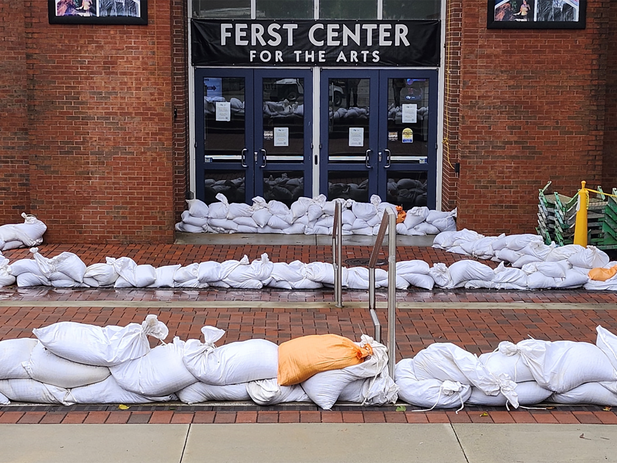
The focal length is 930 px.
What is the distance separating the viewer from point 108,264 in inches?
401

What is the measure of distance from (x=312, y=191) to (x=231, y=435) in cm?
859

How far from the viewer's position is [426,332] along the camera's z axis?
817cm

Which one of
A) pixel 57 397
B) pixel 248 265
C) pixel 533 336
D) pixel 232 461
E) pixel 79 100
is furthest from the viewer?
pixel 79 100

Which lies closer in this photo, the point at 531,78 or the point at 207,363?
the point at 207,363

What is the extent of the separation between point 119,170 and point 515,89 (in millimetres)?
5372

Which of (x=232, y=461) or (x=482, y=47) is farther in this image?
(x=482, y=47)

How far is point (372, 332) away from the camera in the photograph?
8.26 m

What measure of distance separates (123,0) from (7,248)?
3.50 m

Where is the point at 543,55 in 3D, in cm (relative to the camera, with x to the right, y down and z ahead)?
(310, -232, 1222)

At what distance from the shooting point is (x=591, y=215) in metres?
11.6

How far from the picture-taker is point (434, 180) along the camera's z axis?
46.0 feet

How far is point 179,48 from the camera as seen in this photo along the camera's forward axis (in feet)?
42.1

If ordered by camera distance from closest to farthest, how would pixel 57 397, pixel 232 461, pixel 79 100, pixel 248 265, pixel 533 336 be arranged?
1. pixel 232 461
2. pixel 57 397
3. pixel 533 336
4. pixel 248 265
5. pixel 79 100

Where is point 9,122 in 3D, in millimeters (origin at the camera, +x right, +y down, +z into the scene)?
(-4147, -1517, 12977)

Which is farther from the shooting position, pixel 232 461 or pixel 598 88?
pixel 598 88

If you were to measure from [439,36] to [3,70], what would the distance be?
615 centimetres

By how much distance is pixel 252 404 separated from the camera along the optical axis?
20.7ft

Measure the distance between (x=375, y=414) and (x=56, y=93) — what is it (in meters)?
7.70

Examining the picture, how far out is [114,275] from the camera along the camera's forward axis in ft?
33.0

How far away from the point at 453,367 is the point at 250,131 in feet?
27.0

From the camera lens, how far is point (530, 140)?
40.8ft

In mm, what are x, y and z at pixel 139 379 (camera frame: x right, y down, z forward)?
(-1130, 991, 6246)
